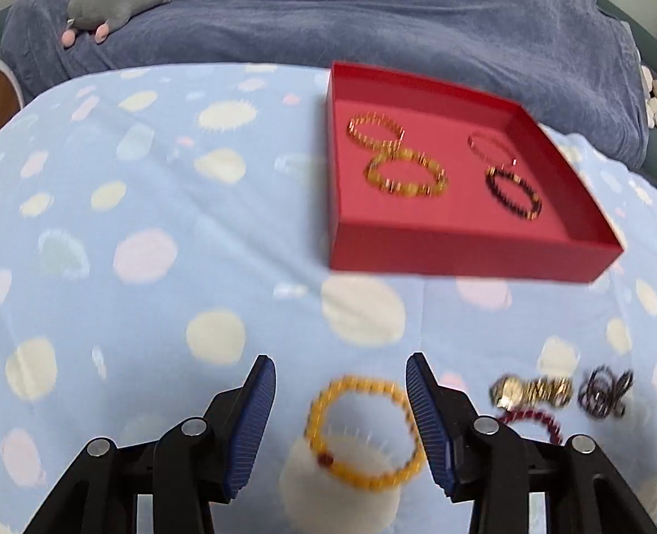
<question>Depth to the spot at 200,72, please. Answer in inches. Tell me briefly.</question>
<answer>From the viewpoint of this photo, the spot at 200,72 is 15.3 inches away.</answer>
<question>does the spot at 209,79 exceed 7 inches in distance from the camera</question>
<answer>yes</answer>
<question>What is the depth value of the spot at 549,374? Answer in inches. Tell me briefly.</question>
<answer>The spot at 549,374 sits 7.3 inches from the camera.</answer>
